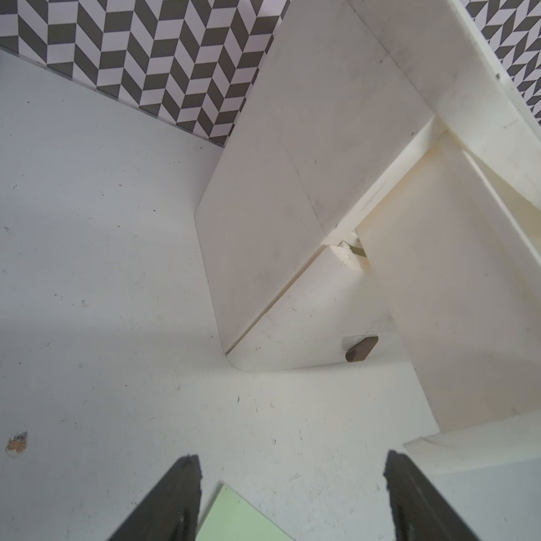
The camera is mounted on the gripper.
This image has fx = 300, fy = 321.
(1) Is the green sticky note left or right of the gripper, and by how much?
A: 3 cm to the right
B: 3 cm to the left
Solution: B
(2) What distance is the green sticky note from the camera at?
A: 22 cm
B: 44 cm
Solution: A
